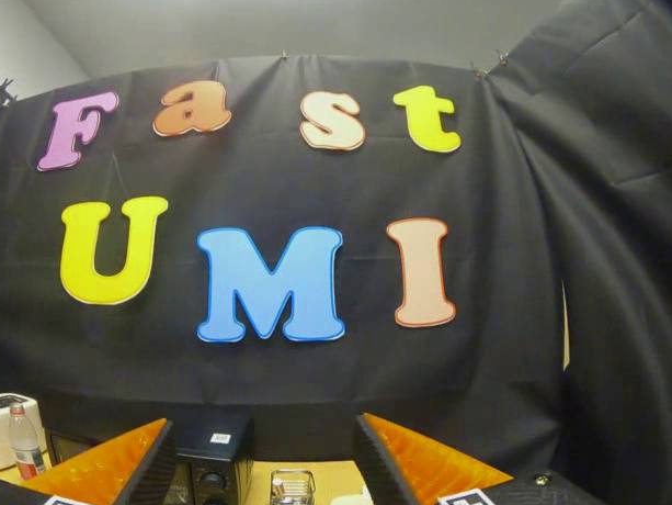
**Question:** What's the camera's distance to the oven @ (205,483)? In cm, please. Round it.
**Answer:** 37

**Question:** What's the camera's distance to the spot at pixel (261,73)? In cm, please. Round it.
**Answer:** 97

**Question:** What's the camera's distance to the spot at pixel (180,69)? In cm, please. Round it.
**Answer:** 95

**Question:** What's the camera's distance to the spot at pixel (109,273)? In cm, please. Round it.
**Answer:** 75

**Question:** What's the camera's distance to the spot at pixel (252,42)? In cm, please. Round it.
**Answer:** 195

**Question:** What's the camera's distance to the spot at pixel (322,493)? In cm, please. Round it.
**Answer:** 54

